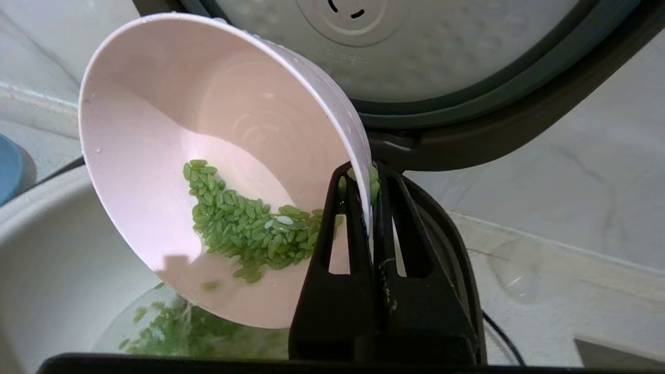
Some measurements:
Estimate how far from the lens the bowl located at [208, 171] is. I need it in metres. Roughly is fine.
0.18 m.

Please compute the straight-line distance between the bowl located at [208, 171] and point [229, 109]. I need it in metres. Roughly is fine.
0.04 m.

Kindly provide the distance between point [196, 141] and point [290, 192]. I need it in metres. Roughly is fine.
0.06 m.

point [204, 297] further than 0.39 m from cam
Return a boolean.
False

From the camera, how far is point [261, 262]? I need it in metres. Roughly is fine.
0.18 m.

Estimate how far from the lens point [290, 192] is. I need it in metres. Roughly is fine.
0.18 m.

